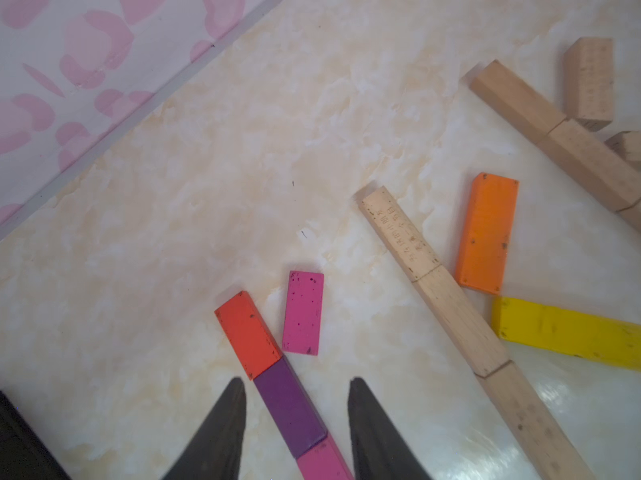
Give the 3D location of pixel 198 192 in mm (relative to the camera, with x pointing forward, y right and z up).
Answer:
(259, -123, 45)

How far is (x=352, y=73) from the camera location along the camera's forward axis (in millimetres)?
278

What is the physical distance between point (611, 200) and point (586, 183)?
1.9 cm

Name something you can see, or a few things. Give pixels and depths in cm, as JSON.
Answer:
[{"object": "red block", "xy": [247, 333], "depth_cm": 21.7}, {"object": "magenta block", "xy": [322, 461], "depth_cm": 19.7}, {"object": "purple block", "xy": [288, 411], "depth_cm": 20.5}]

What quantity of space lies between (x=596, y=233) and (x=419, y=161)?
0.474 feet

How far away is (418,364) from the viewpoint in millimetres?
220

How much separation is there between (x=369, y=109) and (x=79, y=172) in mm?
315

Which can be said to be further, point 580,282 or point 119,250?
point 119,250

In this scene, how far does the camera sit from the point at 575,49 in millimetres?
259

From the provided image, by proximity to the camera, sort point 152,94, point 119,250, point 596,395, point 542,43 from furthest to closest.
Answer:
point 152,94
point 542,43
point 119,250
point 596,395

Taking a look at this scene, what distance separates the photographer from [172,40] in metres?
0.283

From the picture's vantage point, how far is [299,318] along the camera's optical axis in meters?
0.218

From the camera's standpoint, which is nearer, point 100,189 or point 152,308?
point 152,308

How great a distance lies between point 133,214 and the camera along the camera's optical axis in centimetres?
25.8

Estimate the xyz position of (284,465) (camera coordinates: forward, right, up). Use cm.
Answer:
(21.1, -2.9, -16.6)

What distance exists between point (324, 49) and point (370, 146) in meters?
0.117

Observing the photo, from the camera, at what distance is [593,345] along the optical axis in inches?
8.08

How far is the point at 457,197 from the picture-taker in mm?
246
